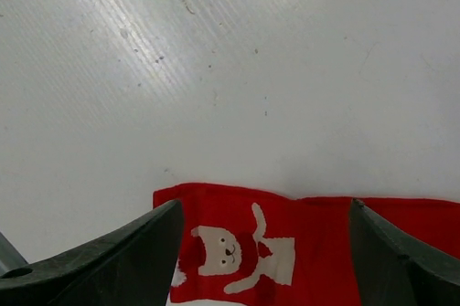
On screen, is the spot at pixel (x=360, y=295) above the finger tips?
No.
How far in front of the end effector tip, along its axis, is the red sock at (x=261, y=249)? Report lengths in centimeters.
Still 3.1 centimeters.
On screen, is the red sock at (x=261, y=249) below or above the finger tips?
The red sock at (x=261, y=249) appears below the finger tips in the picture.
